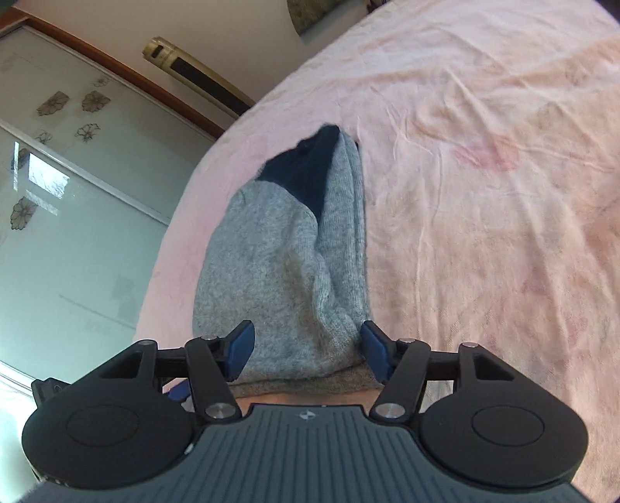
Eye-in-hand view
Give the 3D distance separating the point at (88, 214) and the point at (211, 130). No need to be exact.
Answer:
Roughly 93 centimetres
In three-dimensional space, how far apart are the point at (309, 386) and the point at (375, 253)? No need to be exact.
Answer:
Roughly 10 centimetres
How much farther off is the point at (88, 214) than the point at (309, 386)? No need to be exact.
Answer:
Roughly 62 centimetres
From the camera's point of view, which is nearer: the point at (375, 253) or the point at (498, 254)?
Answer:
The point at (498, 254)
Pick the nearer of the point at (164, 237) and the point at (319, 387).
Answer:
The point at (319, 387)
Say the depth of the point at (211, 130). No need to be exact.
Answer:
Roughly 147 centimetres
Distance of the point at (164, 237) relative to the point at (319, 387)? No need to be exact.
Answer:
Roughly 70 centimetres
